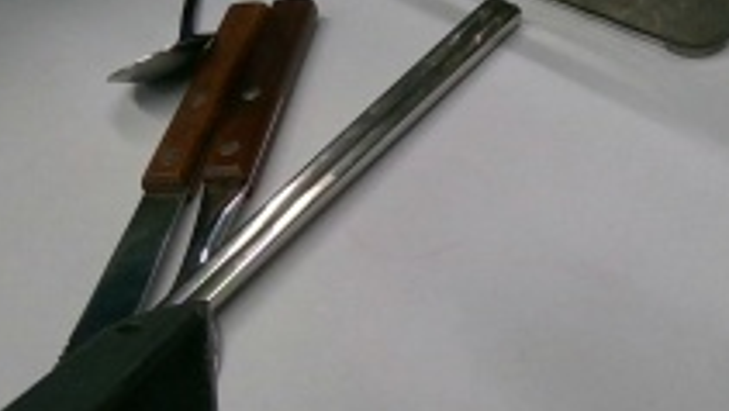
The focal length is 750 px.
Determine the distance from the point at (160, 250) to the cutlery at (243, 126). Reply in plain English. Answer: Straight-line distance, the point at (160, 250) to the cutlery at (243, 126): 4.7 cm.
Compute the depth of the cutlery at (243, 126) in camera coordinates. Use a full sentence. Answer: In camera coordinates, the cutlery at (243, 126) has a depth of 23.0 cm.
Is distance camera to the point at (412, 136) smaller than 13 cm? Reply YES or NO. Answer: NO
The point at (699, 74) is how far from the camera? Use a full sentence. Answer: The distance between the lens and the point at (699, 74) is 21.6 cm.
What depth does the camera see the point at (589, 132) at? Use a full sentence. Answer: The point at (589, 132) sits 20.8 cm from the camera.
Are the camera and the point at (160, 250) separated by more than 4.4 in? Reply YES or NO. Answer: YES
